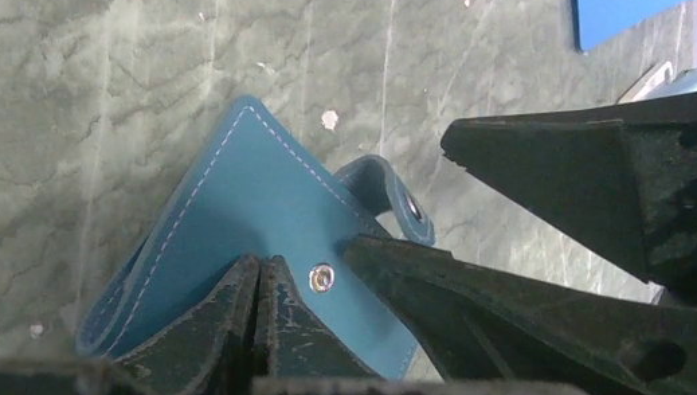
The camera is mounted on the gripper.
> Is the teal card holder at (251,188) nearer the camera than the spot at pixel (28,250), or is it the reverse?
the spot at pixel (28,250)
> What distance separates the spot at pixel (649,11) from the camera?
approx. 399 mm
> Okay, how far behind the spot at pixel (261,254) does the spot at pixel (349,282) sit?
approx. 24 mm
> Give me the depth of the spot at pixel (302,10).
approx. 173 mm
> Measure the straight-line distance from the spot at pixel (426,229) to the spot at pixel (649,11).
approx. 312 mm
> Measure how far the spot at pixel (28,250) and the teal card holder at (251,188) are from each other.
approx. 54 mm
